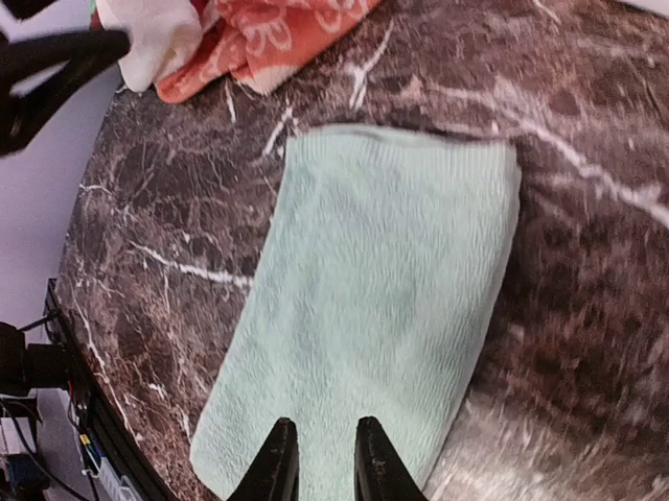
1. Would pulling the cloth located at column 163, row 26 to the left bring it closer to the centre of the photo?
no
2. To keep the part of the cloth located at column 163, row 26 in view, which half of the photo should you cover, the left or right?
right
